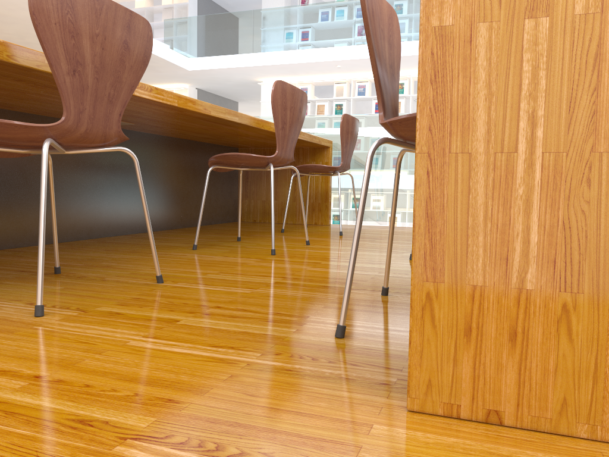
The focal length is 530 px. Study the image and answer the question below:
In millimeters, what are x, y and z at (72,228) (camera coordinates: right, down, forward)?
(-1078, 1, 2454)

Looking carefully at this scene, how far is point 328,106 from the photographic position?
996cm

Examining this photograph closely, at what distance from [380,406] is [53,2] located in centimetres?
100

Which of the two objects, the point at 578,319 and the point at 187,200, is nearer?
the point at 578,319

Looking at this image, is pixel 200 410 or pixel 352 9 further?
pixel 352 9

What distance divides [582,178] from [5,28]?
9073 mm

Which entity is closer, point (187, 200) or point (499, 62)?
point (499, 62)

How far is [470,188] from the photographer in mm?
598

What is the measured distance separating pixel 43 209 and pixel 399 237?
217cm

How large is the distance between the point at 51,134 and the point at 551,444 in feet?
3.60

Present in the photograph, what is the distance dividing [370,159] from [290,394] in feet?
1.52

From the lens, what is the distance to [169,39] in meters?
9.74

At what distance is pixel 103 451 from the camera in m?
0.53

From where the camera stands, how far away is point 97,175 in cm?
259

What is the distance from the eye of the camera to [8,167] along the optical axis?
2.12 meters

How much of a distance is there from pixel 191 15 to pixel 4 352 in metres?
11.2

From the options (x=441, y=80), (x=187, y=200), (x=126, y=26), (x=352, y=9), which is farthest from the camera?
(x=352, y=9)

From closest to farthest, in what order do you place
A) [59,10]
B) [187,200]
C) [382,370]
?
[382,370] < [59,10] < [187,200]

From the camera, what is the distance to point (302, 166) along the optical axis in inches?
121

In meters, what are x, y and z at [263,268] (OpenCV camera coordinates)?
(-0.14, 0.13, 1.75)

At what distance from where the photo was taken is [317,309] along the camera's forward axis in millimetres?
1168

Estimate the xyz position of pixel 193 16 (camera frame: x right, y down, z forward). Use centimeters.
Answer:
(-201, -382, 954)

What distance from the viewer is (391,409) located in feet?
2.12
